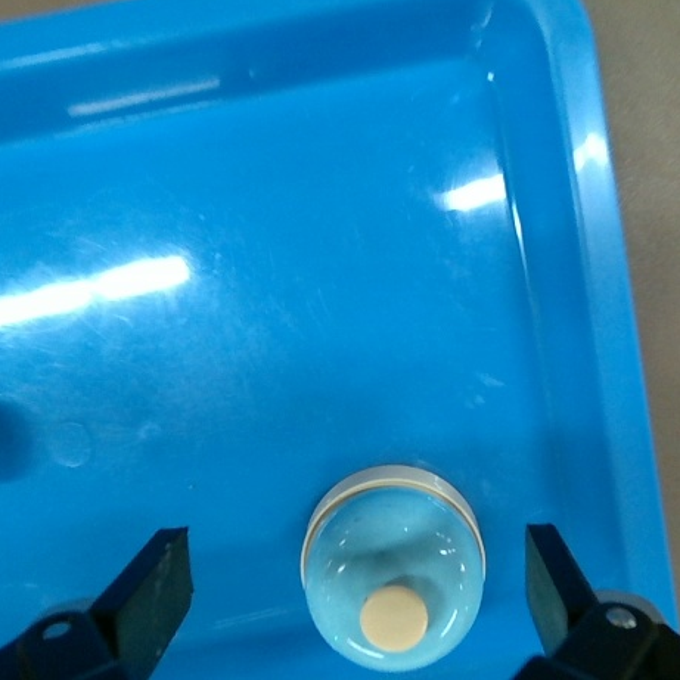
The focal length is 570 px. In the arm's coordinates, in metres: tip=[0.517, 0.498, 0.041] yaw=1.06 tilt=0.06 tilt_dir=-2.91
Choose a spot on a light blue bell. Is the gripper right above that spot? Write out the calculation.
Light blue bell: pixel (394, 565)
Spot straight below the gripper: (362, 506)
Gap right in the picture ≈ 0.011 m
Gap up in the picture ≈ -0.015 m
Picture right, in the arm's axes = (cos(yaw), sin(yaw)) = (cos(1.06), sin(1.06)) = (0.489, 0.872)
Picture up, in the arm's axes = (-sin(yaw), cos(yaw)) = (-0.872, 0.489)
Move = gap right · picture right + gap up · picture up = 0.011 · (0.489, 0.872) + (-0.015) · (-0.872, 0.489) = (0.018, 0.002) m
Goal = tip + move = (0.517, 0.498) + (0.018, 0.002) = (0.535, 0.500) m
Length of the move = √(0.018² + 0.002²) = 0.018 m
Lined up (within 0.02 m)? 0.018 < 0.02, so yes
